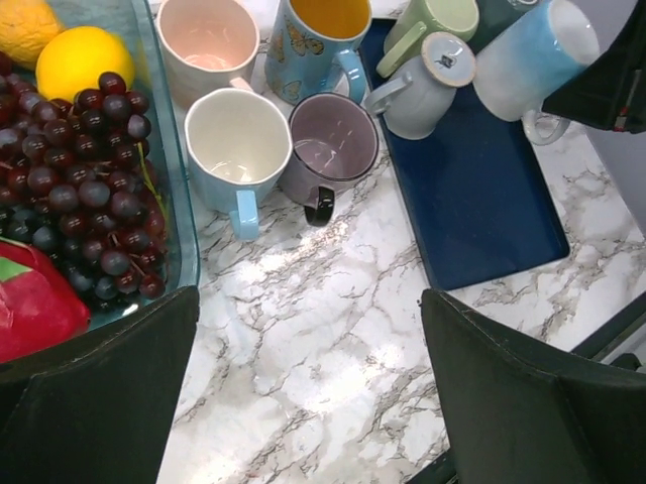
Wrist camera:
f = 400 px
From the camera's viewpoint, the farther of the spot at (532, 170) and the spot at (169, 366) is the spot at (532, 170).
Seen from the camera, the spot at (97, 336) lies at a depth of 9.7 cm.
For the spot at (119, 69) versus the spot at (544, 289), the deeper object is the spot at (544, 289).
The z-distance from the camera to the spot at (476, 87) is 43.4 cm.
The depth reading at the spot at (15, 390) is 6.3 cm.
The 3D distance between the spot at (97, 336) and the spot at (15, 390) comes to 3.4 cm.
